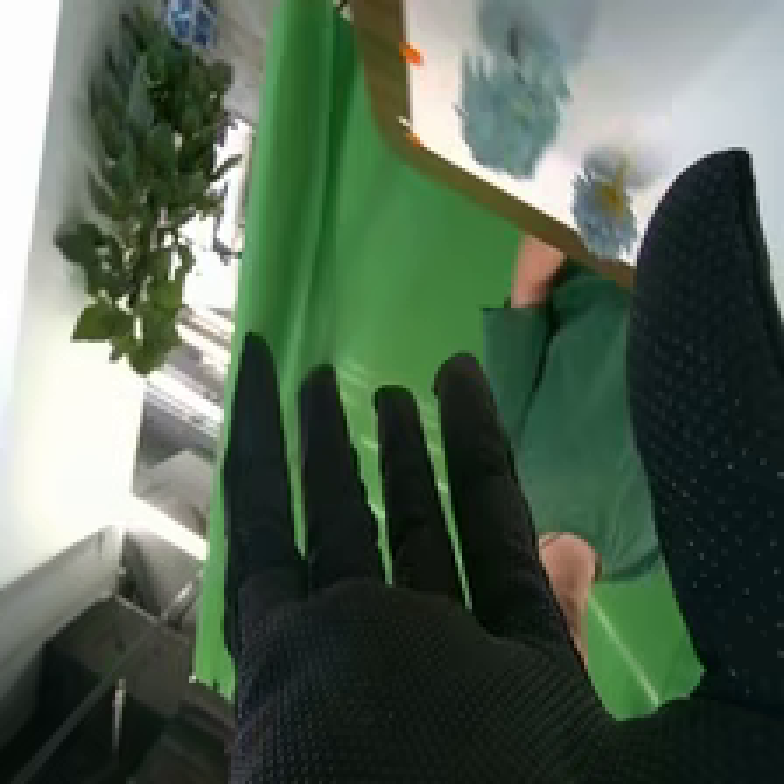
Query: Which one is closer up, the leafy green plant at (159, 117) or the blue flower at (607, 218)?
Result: The blue flower
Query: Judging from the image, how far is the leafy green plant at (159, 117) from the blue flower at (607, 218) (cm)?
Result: 313.1 centimetres
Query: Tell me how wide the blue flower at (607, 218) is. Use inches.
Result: 1.1 inches
